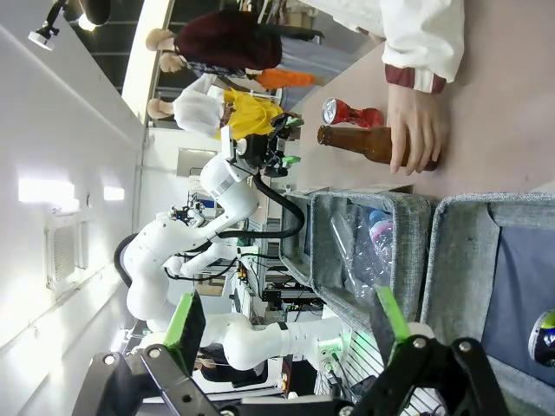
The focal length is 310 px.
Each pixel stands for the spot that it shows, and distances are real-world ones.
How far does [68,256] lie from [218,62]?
7.624 feet

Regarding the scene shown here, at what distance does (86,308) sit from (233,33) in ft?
10.35

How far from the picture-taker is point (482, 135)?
34.3 centimetres

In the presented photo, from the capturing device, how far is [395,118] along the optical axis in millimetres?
396

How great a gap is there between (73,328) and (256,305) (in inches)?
77.79

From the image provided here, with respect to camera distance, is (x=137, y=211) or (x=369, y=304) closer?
(x=369, y=304)

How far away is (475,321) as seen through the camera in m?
0.33

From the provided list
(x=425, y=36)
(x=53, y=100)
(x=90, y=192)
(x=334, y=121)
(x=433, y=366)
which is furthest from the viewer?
(x=90, y=192)

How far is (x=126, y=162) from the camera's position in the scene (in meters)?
4.70

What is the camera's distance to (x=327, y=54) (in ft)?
6.30

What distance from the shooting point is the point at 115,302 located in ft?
13.22

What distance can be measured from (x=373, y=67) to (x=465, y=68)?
0.29m

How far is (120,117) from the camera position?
13.665ft

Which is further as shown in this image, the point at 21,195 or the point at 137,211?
the point at 137,211

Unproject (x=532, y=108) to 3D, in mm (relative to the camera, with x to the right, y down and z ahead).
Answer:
(291, -121, 258)

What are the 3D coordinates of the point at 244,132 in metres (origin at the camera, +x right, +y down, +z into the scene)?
(-0.266, -0.642, 2.383)

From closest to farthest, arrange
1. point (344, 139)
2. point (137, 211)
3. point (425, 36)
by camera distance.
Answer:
point (425, 36)
point (344, 139)
point (137, 211)

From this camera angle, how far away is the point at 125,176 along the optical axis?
4.71 meters

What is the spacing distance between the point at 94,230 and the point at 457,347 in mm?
4022

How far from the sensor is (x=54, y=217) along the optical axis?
2327mm

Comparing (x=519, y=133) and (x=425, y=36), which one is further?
(x=425, y=36)

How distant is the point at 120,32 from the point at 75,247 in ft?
15.53

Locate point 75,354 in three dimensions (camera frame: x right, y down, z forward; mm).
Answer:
(-2080, 1442, 2498)
